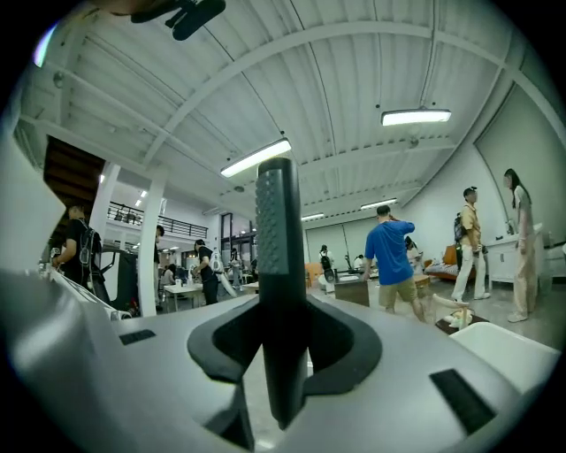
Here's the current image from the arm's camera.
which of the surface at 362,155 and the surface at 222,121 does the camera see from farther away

surface at 362,155

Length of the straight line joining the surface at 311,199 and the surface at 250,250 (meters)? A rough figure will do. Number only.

3.3

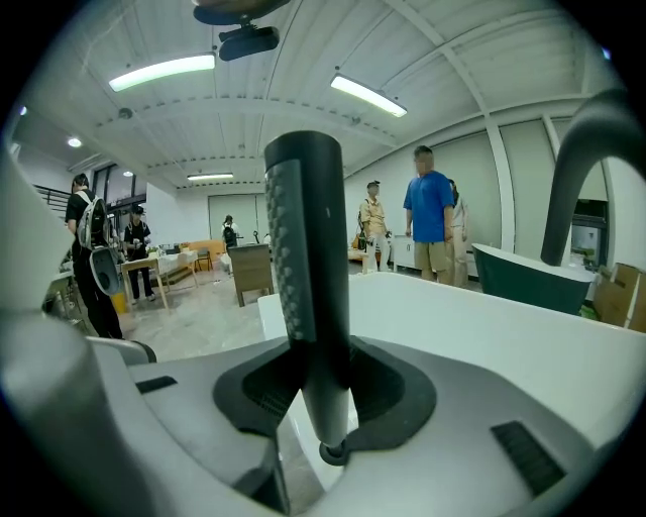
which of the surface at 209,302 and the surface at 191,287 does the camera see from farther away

surface at 191,287

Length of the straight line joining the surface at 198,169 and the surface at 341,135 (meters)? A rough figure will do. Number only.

3.5

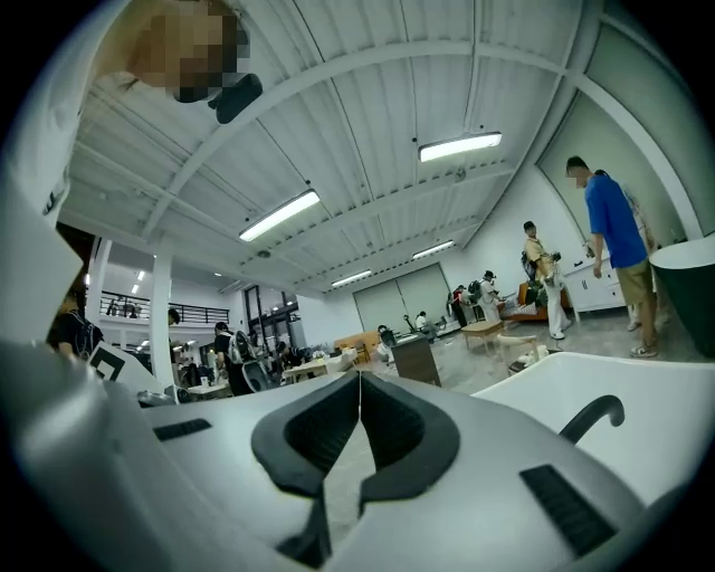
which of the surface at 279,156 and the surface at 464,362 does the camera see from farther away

surface at 464,362

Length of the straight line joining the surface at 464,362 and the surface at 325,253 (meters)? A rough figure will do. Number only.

3.5

